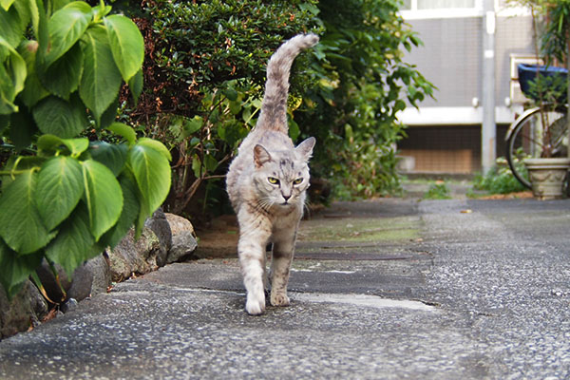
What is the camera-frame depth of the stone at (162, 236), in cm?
385.0
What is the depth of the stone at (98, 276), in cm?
302.1
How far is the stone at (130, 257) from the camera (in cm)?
351.2
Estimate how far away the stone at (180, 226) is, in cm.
414.8
